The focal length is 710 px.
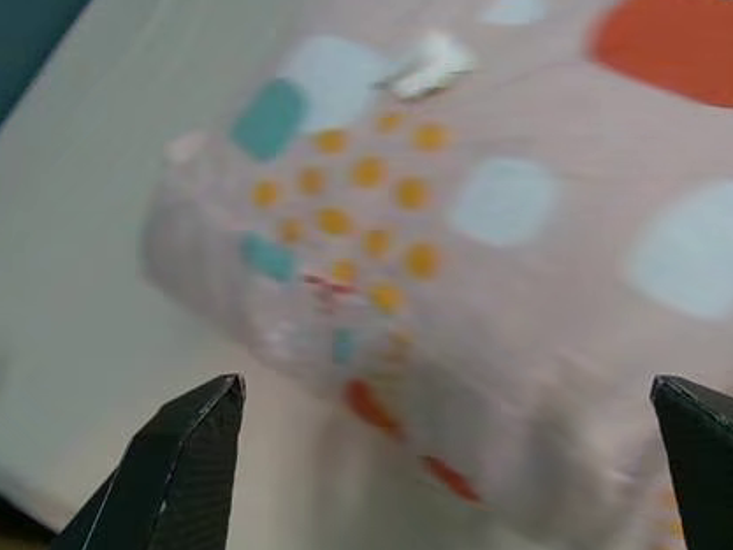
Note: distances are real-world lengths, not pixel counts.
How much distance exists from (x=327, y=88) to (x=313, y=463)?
0.193m

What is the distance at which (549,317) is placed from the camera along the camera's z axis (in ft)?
0.711

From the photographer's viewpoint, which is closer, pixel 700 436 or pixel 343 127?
pixel 700 436

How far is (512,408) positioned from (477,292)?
4.1cm

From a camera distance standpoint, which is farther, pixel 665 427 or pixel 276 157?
pixel 276 157

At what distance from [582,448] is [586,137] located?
99 millimetres

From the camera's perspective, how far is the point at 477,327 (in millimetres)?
235

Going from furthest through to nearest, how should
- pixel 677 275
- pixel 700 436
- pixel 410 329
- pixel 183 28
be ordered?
pixel 183 28
pixel 410 329
pixel 677 275
pixel 700 436

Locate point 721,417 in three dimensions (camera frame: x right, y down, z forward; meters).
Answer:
(0.048, 0.019, 0.092)

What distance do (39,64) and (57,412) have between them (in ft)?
1.284

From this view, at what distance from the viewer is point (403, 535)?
1.097 feet

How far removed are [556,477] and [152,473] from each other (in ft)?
0.532

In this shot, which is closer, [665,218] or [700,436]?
[700,436]

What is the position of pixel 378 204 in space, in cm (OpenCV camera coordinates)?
(0.5, -2.7, 27.3)

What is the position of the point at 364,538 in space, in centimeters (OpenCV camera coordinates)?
(-0.1, 13.1, 34.2)

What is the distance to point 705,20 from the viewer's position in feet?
0.722

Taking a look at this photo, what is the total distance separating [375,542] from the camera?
339 mm

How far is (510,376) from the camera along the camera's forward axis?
0.224 metres

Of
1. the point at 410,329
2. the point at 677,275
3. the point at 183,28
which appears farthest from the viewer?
the point at 183,28

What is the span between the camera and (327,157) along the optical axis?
0.972 feet

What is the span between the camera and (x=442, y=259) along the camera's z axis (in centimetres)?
24.9

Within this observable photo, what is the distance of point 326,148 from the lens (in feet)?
0.980

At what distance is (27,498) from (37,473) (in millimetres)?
21
